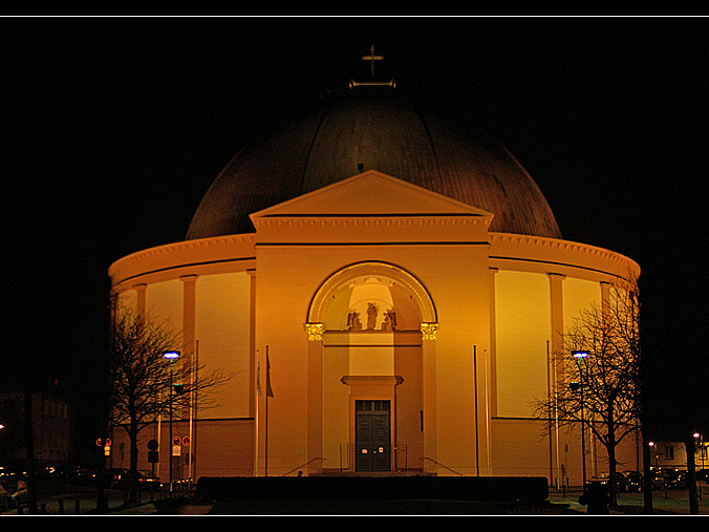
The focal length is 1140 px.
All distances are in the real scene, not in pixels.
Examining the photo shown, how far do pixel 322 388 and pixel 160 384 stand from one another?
9.07 metres

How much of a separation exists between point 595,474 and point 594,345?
438 inches

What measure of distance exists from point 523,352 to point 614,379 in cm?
865

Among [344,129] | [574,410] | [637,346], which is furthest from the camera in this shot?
[344,129]

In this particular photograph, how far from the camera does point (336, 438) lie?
53769 mm

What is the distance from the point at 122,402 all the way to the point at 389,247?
13.8 m

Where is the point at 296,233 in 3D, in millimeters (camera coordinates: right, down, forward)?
(-2623, -1465, 51513)

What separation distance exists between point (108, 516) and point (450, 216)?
2823 centimetres

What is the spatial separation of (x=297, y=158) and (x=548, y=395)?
17.7 metres

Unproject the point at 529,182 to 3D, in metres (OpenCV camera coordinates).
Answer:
(9.56, -4.59, 62.37)

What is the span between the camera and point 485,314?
51232mm

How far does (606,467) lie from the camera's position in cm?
5757

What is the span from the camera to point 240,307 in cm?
5581

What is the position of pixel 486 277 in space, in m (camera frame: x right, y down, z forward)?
(5.94, 0.52, 51.45)

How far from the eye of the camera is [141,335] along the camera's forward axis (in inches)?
1961

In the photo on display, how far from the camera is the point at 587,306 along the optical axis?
190 ft

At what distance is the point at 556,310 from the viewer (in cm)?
5639

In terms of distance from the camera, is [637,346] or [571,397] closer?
[637,346]

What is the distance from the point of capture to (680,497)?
153 feet

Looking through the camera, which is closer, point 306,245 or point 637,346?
point 637,346

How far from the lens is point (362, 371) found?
54750mm

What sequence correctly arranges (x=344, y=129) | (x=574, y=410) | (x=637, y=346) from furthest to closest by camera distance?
(x=344, y=129), (x=574, y=410), (x=637, y=346)
